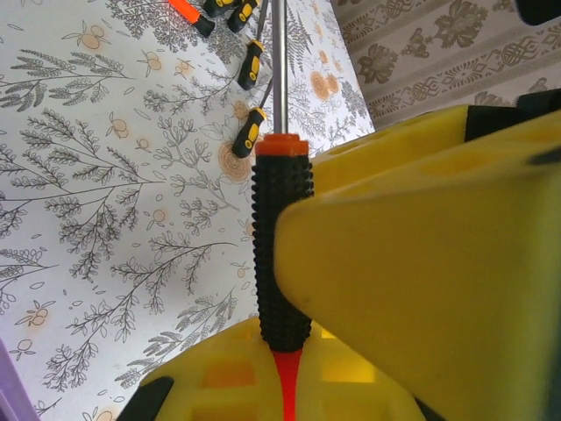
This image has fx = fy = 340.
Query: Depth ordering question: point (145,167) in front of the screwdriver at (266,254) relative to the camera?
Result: no
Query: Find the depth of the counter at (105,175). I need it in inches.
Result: 8.9 inches
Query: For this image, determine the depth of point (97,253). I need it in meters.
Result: 0.214 meters
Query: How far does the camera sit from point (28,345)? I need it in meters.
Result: 0.179 meters
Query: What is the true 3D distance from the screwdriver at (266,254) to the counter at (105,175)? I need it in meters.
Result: 0.196 meters
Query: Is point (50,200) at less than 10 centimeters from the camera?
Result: no
